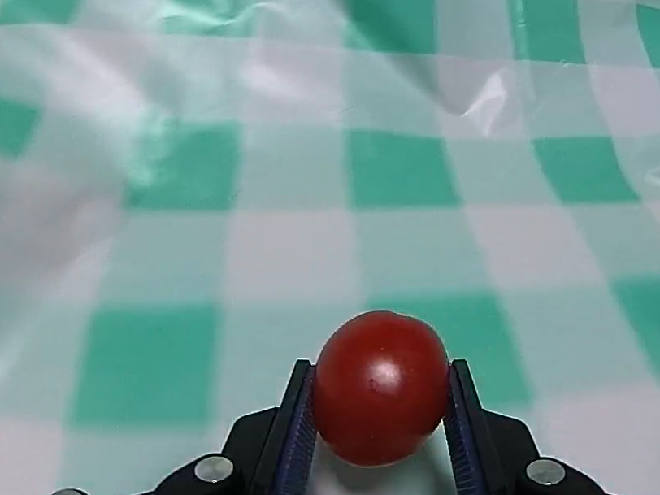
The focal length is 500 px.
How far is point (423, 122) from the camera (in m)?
0.263
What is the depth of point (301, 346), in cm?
16.8
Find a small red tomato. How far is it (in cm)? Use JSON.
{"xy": [382, 368], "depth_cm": 10.4}
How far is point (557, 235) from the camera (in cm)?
22.0
